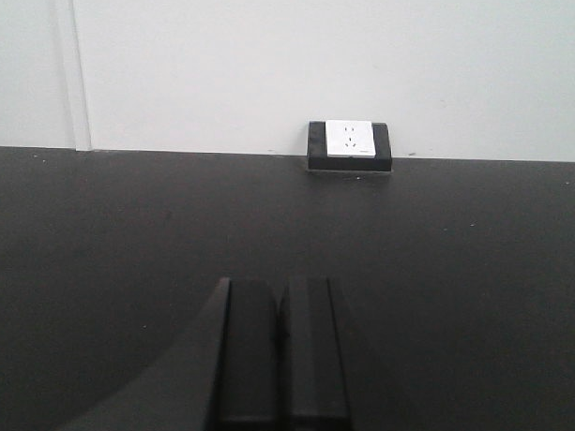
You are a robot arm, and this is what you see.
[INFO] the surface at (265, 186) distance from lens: 717 millimeters
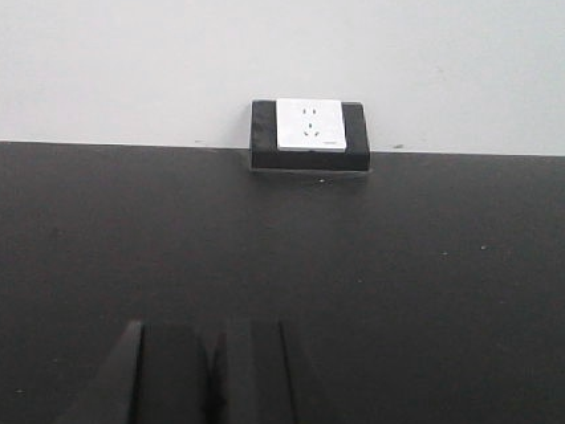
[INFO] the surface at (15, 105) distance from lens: 835 millimeters
